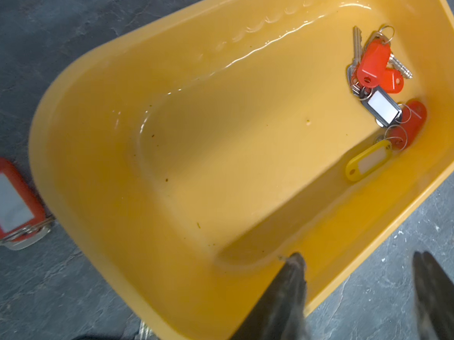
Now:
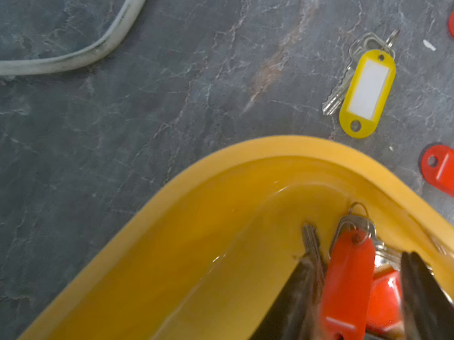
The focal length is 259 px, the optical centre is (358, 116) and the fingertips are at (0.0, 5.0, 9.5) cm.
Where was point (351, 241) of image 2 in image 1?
[379, 41]
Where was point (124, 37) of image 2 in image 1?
out of view
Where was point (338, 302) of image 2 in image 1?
[368, 66]
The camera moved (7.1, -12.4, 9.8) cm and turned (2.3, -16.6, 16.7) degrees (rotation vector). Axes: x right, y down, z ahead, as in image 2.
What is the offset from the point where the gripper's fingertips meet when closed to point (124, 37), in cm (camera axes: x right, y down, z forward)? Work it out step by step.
Match in image 1: out of view, so can't triangulate
Estimated depth: about 14.1 cm
Right of the camera: about -12.9 cm
Down from the camera: about -4.1 cm
Offset = (right, down, depth) - fingertips = (-12.9, -4.1, 14.1) - (0.0, 5.0, 9.5) = (-12.9, -9.1, 4.6) cm
Would closing now pinch that exact spot? no
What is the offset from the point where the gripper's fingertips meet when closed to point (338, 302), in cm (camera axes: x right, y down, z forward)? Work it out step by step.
Match in image 1: (368, 66)
Lens distortion: small
Without the rotation = (368, 66) rotated by (-2.3, 16.6, -16.7) degrees = (430, 63)
Disparity in y = 63 - 302 = -239 px
Pixels from centre = 63 - 116 = -53 px
Depth = (focal length * move down - pixels from centre * move ahead) / disparity = (259 * (-12.4) - (-53) * 9.8) / (-239) = (-3211.6 - (-519.4)) / (-239) = -2692.2 / (-239) = 11.3 cm
Right of the camera: about -0.9 cm
Down from the camera: about 7.6 cm
Offset = (right, down, depth) - fingertips = (-0.9, 7.6, 11.3) - (0.0, 5.0, 9.5) = (-0.9, 2.6, 1.8) cm
Would closing now pinch that exact spot? no
